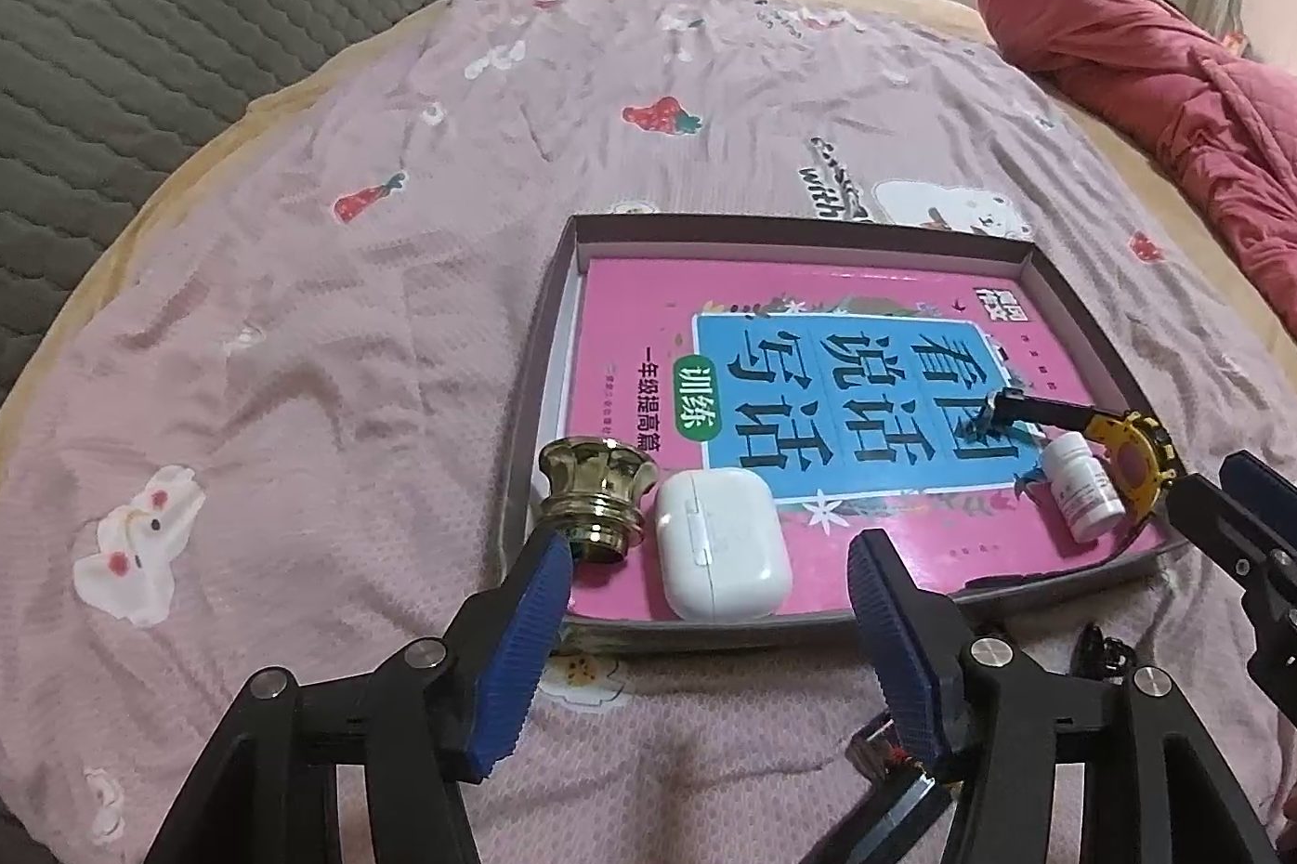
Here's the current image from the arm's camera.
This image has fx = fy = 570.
If only the left half of the picture were kept, would the dark tube at (871,821) be cropped out?
1: yes
2: no
1
Would the dark tube at (871,821) need a longer hook than the white pill bottle at (1080,491) to pull it in to the camera?
1: yes
2: no
2
When passing the yellow-and-black watch at (1133,464) over to the dark tube at (871,821), does the object travel leftward in the photo?
1: no
2: yes
2
Would a student be correct in claiming the camera is closer to the dark tube at (871,821) than to the white pill bottle at (1080,491)?
1: yes
2: no
1
Would a gripper starting at the right edge of the image have less or more risk of hitting the white pill bottle at (1080,491) than one at the left edge?
1: less
2: more
2
To move the view from the gold knob at (595,497) over to the white pill bottle at (1080,491), should the frame pan left or right?
1: left
2: right
2
